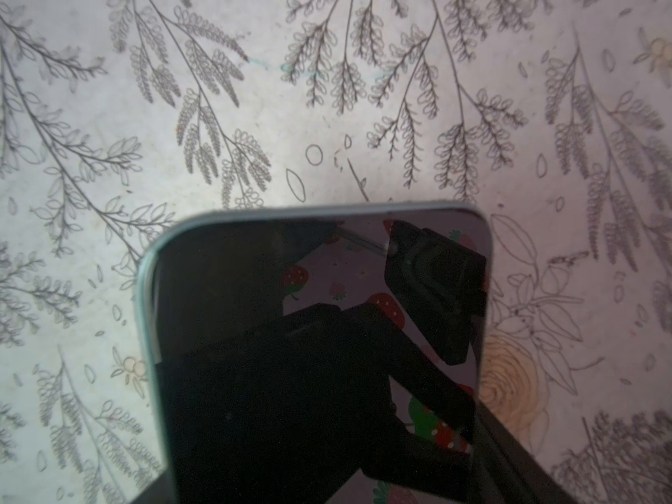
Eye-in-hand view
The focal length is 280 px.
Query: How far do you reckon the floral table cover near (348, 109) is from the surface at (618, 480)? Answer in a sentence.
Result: distance from the floral table cover near (348, 109) to the surface at (618, 480) is roughly 15.1 centimetres
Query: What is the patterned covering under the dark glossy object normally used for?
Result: Covering and protecting a surface
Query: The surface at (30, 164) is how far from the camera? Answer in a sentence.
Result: The surface at (30, 164) is at a depth of 10.4 centimetres.
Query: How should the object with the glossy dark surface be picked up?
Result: Gently, by its edges
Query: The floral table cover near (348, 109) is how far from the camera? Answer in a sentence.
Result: The camera is separated from the floral table cover near (348, 109) by 9.3 centimetres.
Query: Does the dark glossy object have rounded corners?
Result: Yes, its corners are rounded.
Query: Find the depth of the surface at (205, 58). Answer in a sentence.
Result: The photo places the surface at (205, 58) at a depth of 9.6 centimetres.
